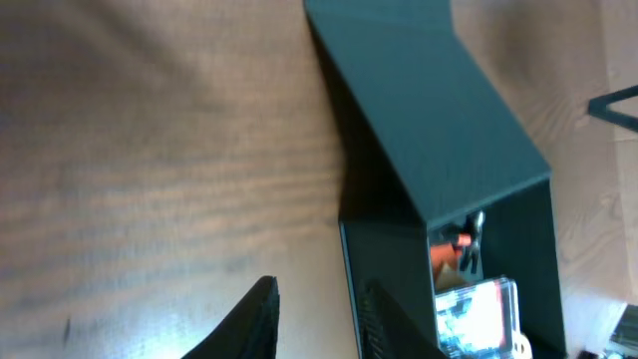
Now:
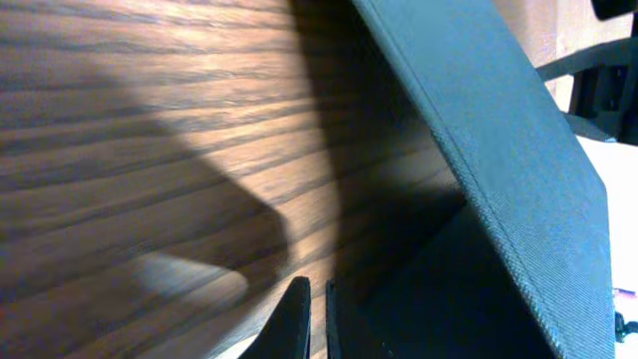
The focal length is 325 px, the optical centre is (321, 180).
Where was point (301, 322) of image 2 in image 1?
on the gripper
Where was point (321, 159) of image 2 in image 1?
[337, 138]
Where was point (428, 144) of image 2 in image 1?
[414, 140]
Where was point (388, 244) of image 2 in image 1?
[380, 192]
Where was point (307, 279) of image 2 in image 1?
on the gripper
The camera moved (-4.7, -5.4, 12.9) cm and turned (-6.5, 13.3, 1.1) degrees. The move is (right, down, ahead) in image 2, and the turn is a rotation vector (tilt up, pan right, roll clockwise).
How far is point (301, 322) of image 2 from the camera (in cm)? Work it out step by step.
Same point in image 1: it moves with the camera, so can't triangulate
Estimated depth ≈ 6.6 cm
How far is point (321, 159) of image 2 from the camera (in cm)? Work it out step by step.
Same point in image 1: (337, 138)
Lens distortion: small
With the camera's turn undone = (337, 138) rotated by (6.5, -13.3, -1.1) degrees = (259, 99)
Disparity in x = 259 − 321 = -62 px
Pixels from centre = 259 − 321 = -62 px
Depth = (focal length × move right − pixels from centre × move ahead) ÷ disparity = (325 × (-4.7) − (-62) × 12.9) ÷ (-62) = (-1527.5 − (-799.8)) ÷ (-62) = -727.7 ÷ (-62) = 11.7 cm
